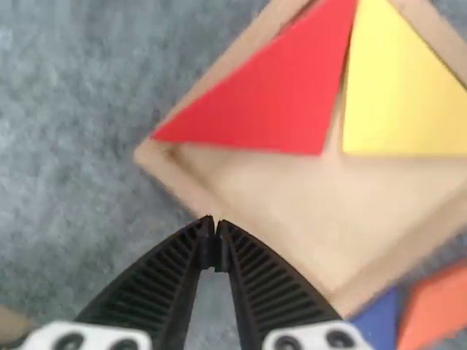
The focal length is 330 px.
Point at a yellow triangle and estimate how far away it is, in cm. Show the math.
Location: (401, 95)
Endpoints: (404, 19), (404, 155)
Size in the image = 155 − 19 = 136 px
True size ≈ 5.1 cm
Depth = focal length × true size ÷ size in the image = 330 × 5.1 ÷ 136 = 12.4 cm
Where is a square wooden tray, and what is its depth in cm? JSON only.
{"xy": [248, 211], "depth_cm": 14.9}
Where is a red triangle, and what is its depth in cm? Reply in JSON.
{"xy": [270, 102], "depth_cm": 12.9}
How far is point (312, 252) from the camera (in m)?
0.15
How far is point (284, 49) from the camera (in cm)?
12.5
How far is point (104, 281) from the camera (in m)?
0.16
